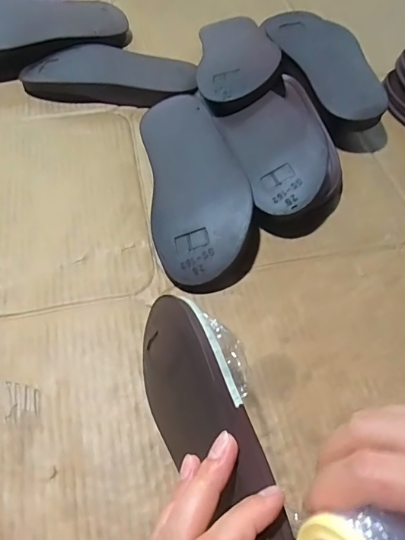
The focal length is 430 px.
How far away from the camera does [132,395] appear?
0.296 metres

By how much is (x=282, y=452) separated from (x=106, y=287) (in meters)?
0.178

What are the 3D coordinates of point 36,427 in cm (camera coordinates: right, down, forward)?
(-11.1, 10.6, 28.9)

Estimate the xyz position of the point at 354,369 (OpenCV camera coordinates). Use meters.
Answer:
(0.111, 0.073, 0.315)

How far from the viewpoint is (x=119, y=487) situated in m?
0.267

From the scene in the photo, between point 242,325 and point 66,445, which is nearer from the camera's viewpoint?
point 66,445

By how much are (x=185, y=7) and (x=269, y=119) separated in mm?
333

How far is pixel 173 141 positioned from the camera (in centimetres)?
39.5

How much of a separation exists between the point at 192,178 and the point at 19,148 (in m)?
0.194

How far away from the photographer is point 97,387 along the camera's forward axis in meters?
0.302

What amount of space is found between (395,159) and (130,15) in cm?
41.5

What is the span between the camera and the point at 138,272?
354 millimetres

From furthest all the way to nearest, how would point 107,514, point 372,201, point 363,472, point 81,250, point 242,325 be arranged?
point 372,201
point 81,250
point 242,325
point 107,514
point 363,472

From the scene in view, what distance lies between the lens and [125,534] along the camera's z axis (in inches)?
10.07

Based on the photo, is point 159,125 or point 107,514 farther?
point 159,125

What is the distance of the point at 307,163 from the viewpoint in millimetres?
361

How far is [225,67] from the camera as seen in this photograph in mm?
434

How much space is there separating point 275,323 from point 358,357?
65mm

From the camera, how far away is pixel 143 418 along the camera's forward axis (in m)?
0.288

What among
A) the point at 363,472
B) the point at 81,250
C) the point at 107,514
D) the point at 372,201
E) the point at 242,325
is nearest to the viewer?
the point at 363,472

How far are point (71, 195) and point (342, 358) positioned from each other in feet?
0.896

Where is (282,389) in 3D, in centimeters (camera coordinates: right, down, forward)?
(5.6, 8.4, 30.4)

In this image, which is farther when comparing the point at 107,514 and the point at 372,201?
the point at 372,201
